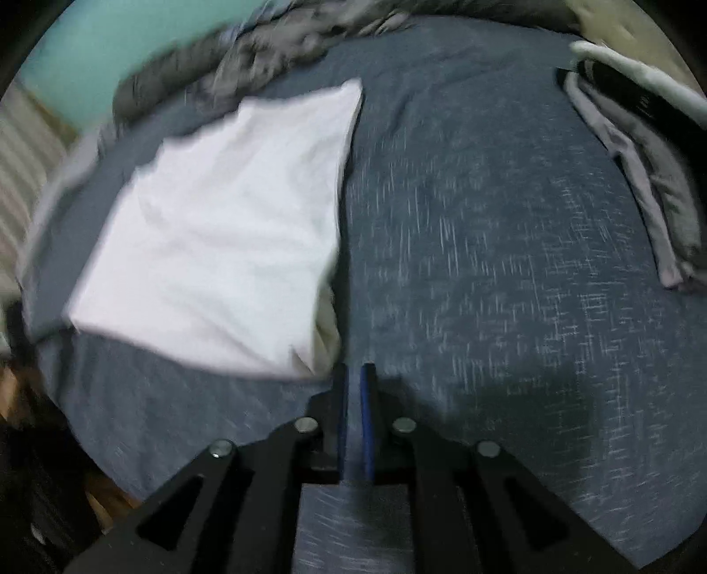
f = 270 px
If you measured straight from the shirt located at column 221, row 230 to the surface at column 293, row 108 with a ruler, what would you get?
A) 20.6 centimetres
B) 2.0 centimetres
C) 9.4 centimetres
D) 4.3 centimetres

A

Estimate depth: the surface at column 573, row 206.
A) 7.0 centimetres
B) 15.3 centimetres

B

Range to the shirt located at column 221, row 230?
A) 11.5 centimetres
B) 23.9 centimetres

B

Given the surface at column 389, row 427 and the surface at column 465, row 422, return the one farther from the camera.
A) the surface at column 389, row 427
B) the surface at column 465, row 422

B

